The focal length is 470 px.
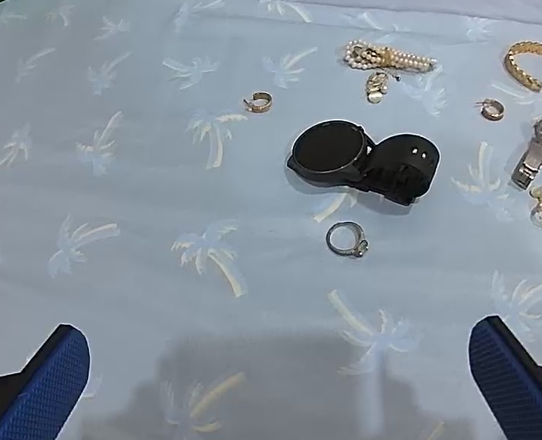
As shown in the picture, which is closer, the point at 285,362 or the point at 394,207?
the point at 285,362

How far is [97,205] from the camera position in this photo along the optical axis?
29.3 centimetres

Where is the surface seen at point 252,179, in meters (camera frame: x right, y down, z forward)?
(-0.012, -0.025, 0.289)

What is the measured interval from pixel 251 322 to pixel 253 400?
0.136ft

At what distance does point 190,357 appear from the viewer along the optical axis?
0.23 m

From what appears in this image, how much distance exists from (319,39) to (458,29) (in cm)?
12.0

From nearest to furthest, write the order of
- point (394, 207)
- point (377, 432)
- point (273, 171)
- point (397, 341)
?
point (377, 432) < point (397, 341) < point (394, 207) < point (273, 171)

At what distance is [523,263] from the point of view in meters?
0.23

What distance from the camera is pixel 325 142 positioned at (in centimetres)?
27.8

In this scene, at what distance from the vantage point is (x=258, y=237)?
0.27 metres

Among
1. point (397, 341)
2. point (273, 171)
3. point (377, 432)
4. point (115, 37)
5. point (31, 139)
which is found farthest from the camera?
point (115, 37)

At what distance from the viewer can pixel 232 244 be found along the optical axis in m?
0.27

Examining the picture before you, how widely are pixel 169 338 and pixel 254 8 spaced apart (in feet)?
0.99

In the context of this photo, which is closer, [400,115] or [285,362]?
[285,362]

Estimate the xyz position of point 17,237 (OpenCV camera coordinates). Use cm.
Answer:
(-17.3, 1.4, 28.6)

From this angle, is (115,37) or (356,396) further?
(115,37)

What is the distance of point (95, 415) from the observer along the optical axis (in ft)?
0.71

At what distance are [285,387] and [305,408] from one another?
14 millimetres

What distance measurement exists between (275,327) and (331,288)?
0.04 meters

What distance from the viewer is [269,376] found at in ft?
0.73

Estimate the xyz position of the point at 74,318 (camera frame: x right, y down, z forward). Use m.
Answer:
(-0.114, 0.058, 0.250)

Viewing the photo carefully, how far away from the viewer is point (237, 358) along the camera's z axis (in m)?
0.23

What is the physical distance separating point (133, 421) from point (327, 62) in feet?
0.92
